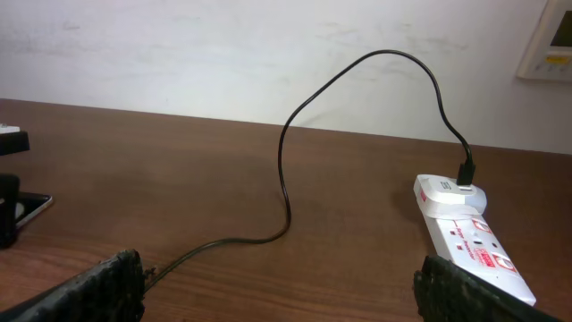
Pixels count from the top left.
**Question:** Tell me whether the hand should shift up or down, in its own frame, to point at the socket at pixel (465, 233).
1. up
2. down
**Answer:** 2

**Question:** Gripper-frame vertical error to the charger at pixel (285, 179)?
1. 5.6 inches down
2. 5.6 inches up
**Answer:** 1

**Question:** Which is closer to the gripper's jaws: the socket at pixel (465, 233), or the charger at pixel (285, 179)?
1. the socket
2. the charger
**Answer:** 1

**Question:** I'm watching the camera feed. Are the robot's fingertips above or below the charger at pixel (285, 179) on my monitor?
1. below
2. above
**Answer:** 1

